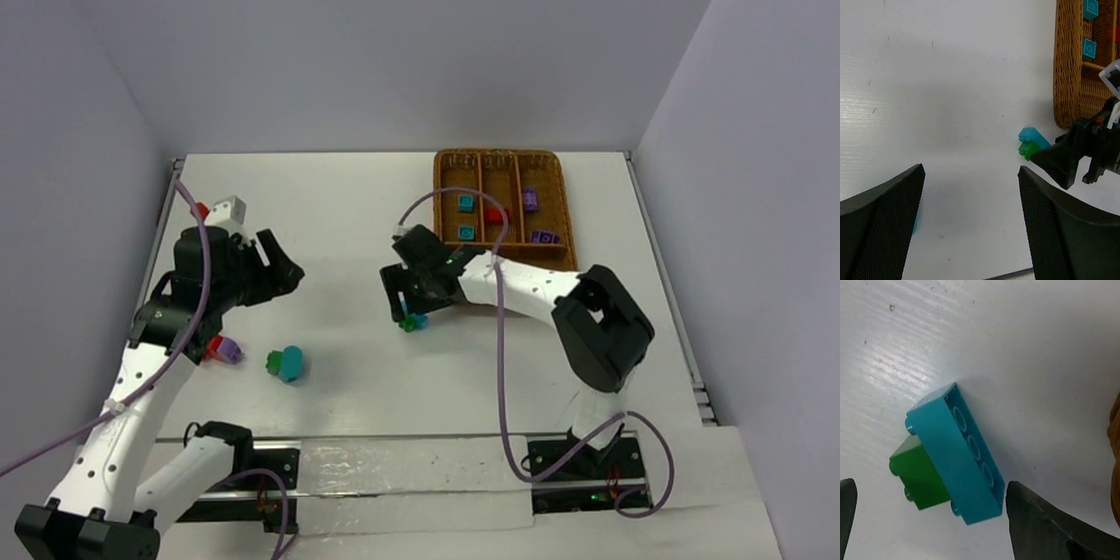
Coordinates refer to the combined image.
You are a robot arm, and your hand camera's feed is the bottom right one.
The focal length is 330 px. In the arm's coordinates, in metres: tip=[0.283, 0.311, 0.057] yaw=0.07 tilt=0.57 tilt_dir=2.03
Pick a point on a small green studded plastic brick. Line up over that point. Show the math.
Small green studded plastic brick: at (918, 474)
Where the gripper would land: (935, 478)
Error right in the image: about -0.009 m
Error up in the image: about 0.002 m
Image right, in the arm's axes = (cos(yaw), sin(yaw)) = (cos(0.07), sin(0.07)) = (0.998, 0.070)
Image up, in the arm's axes = (-sin(yaw), cos(yaw)) = (-0.070, 0.998)
Move = error right * image right + error up * image up = -0.009 * (0.998, 0.070) + 0.002 * (-0.070, 0.998) = (-0.009, 0.001) m
Goal = tip + move = (0.283, 0.311) + (-0.009, 0.001) = (0.274, 0.312) m
Distance to move = sqrt((-0.009)^2 + 0.001^2) = 0.009 m
Lined up to begin with (within 0.02 m)? 0.009 < 0.02, so yes
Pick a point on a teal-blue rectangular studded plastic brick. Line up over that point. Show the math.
Teal-blue rectangular studded plastic brick: at (959, 454)
Where the gripper would land: (935, 478)
Error right in the image: about 0.011 m
Error up in the image: about 0.014 m
Image right, in the arm's axes = (cos(yaw), sin(yaw)) = (cos(0.07), sin(0.07)) = (0.998, 0.070)
Image up, in the arm's axes = (-sin(yaw), cos(yaw)) = (-0.070, 0.998)
Move = error right * image right + error up * image up = 0.011 * (0.998, 0.070) + 0.014 * (-0.070, 0.998) = (0.010, 0.015) m
Goal = tip + move = (0.283, 0.311) + (0.010, 0.015) = (0.293, 0.326) m
Distance to move = sqrt(0.010^2 + 0.015^2) = 0.018 m
Lined up to begin with (within 0.02 m)? 0.018 < 0.02, so yes
